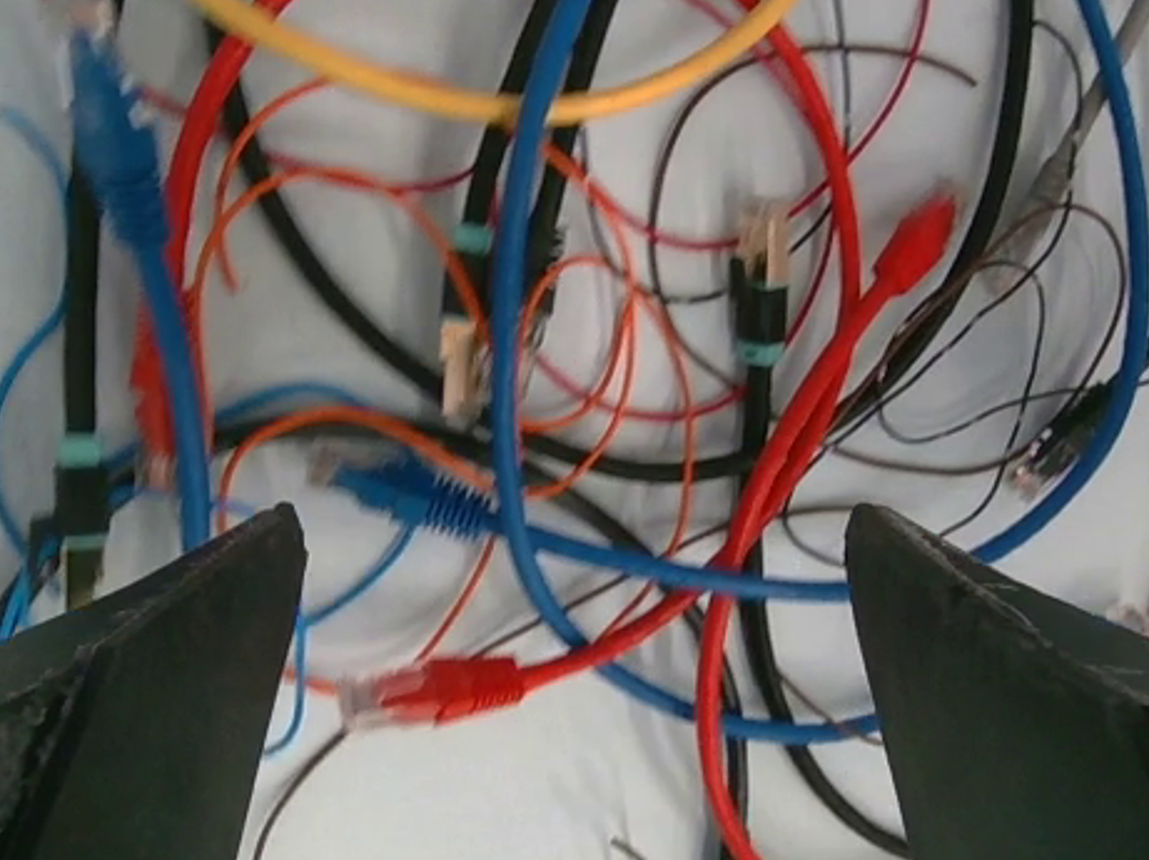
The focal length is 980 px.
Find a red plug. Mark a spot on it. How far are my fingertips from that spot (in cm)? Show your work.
Where the fingertips would meet: pixel (569, 529), depth ≈ 14.9 cm
Red plug: pixel (442, 691), depth ≈ 21.7 cm
Forward = object depth - fingertip depth = 21.7 - 14.9 = 6.8 cm
Right of the fingertips ≈ -2.9 cm
Down from the fingertips ≈ 4.4 cm
Distance = √(forward² + right² + down²) = √(6.8² + (-2.9)² + 4.4²) = 8.6 cm
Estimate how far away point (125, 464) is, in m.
0.211
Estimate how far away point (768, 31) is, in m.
0.228
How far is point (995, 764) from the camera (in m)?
0.095
